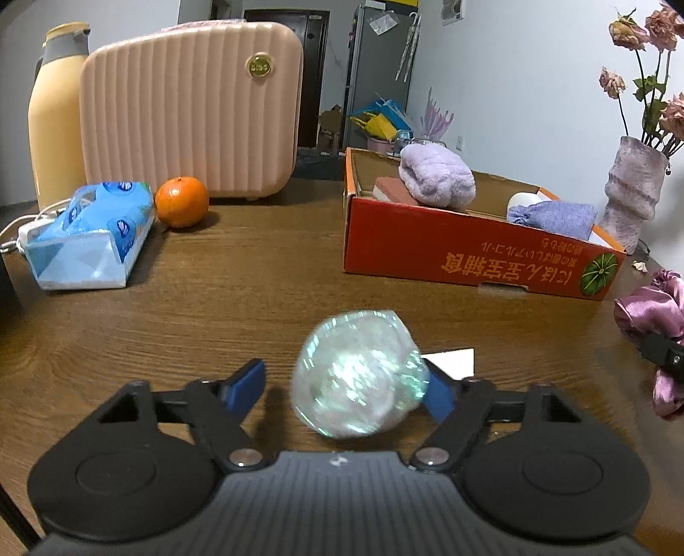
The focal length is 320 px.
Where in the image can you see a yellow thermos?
(53, 115)

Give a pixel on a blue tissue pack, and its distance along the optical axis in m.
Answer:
(89, 233), 0.193 m

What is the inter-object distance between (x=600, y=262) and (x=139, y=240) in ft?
1.57

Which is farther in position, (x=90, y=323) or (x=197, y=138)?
(x=197, y=138)

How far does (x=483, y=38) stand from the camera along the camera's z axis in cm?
124.4

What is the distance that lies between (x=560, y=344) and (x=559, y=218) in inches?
7.91

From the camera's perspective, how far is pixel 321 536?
0.04m

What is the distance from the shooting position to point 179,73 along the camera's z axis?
0.912 feet

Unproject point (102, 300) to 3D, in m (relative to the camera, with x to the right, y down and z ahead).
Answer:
(-0.198, 0.012, 0.213)

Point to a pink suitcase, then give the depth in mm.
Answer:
(192, 111), 310 mm

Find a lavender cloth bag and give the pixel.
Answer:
(553,216)

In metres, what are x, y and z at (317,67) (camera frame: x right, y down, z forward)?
(-0.315, -3.071, 3.748)

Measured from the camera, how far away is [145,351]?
181 mm

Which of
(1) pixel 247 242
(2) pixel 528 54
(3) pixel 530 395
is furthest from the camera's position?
(2) pixel 528 54

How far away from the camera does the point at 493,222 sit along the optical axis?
24.4 cm

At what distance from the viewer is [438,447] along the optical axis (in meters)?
0.06

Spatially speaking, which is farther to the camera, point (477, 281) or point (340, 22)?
point (340, 22)

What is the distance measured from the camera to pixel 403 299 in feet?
0.86

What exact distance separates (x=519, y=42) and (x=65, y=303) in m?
1.74

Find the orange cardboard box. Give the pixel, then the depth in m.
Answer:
(427,248), 0.263 m

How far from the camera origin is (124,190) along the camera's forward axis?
0.854 ft

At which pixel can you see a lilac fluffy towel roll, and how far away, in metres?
(437, 175), 0.249 metres

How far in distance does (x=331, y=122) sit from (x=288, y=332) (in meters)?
4.20
